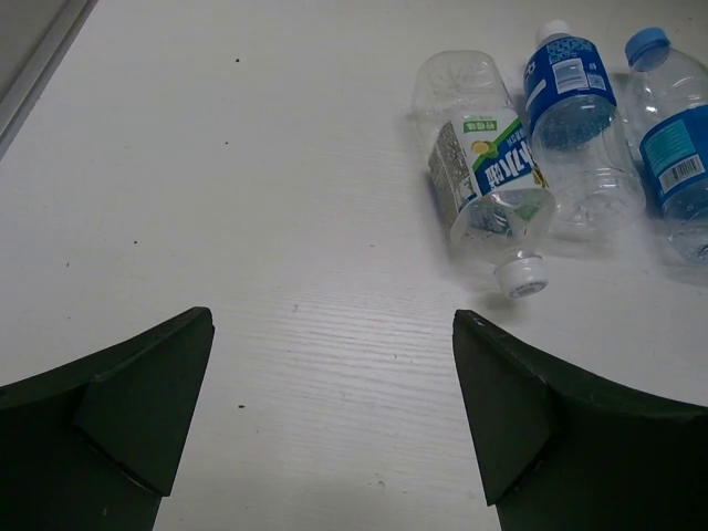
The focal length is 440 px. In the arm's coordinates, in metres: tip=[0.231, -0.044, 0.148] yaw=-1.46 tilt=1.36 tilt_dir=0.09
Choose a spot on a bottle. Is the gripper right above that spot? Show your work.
Bottle: pixel (495, 198)
Going straight down, the gripper lands at: (318, 398)
Offset right in the picture ≈ 0.106 m
Offset up in the picture ≈ 0.115 m
Picture right, in the arm's axes = (cos(yaw), sin(yaw)) = (cos(-1.46), sin(-1.46)) = (0.111, -0.994)
Picture up, in the arm's axes = (-sin(yaw), cos(yaw)) = (0.994, 0.111)
Move = offset right · picture right + offset up · picture up = 0.106 · (0.111, -0.994) + 0.115 · (0.994, 0.111) = (0.126, -0.093) m
New position = tip + move = (0.231, -0.044) + (0.126, -0.093) = (0.357, -0.137) m
Distance to move = √(0.126² + (-0.093)²) = 0.157 m
Lined up (within 0.02 m)? 0.157 ≥ 0.02, so no
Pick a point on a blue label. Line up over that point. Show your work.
Blue label: pixel (675, 148)
Going straight down, the gripper lands at: (318, 398)
Offset right in the picture ≈ 0.263 m
Offset up in the picture ≈ 0.180 m
Picture right, in the arm's axes = (cos(yaw), sin(yaw)) = (cos(-1.46), sin(-1.46)) = (0.111, -0.994)
Picture up, in the arm's axes = (-sin(yaw), cos(yaw)) = (0.994, 0.111)
Move = offset right · picture right + offset up · picture up = 0.263 · (0.111, -0.994) + 0.180 · (0.994, 0.111) = (0.208, -0.241) m
New position = tip + move = (0.231, -0.044) + (0.208, -0.241) = (0.439, -0.285) m
Distance to move = √(0.208² + (-0.241)²) = 0.318 m
Lined up to begin with (within 0.02 m)? 0.318 ≥ 0.02, so no
